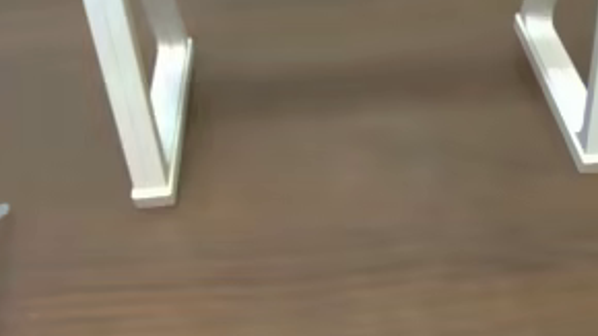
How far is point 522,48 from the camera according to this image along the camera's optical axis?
0.519 m

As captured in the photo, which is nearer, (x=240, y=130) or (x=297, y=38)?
(x=240, y=130)

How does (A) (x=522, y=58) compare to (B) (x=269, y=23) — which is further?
(B) (x=269, y=23)

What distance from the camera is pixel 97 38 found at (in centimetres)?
37.9

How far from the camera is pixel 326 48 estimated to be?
54.1 cm

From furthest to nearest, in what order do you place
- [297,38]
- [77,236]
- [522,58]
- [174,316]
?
[297,38]
[522,58]
[77,236]
[174,316]

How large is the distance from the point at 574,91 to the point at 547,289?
0.162m

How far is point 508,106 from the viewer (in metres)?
0.474

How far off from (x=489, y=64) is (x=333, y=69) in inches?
4.69

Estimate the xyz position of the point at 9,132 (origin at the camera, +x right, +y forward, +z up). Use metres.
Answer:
(-0.207, 0.500, 0.025)

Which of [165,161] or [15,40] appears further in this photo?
[15,40]

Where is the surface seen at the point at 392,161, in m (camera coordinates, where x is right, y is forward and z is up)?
(0.063, 0.444, 0.004)

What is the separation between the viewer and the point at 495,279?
1.219 ft

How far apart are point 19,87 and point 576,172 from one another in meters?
0.414

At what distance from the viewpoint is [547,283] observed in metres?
0.366

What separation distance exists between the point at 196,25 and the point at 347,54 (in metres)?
0.136

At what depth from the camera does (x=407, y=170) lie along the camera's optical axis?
0.439 m

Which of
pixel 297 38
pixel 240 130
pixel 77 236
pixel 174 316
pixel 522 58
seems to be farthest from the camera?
pixel 297 38

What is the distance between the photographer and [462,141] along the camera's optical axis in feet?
1.485

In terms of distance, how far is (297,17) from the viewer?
575mm

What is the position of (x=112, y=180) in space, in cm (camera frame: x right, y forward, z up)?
(-12.3, 45.7, -0.9)

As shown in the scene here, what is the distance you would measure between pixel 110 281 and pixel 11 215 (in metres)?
0.094

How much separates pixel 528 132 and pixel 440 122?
0.199ft
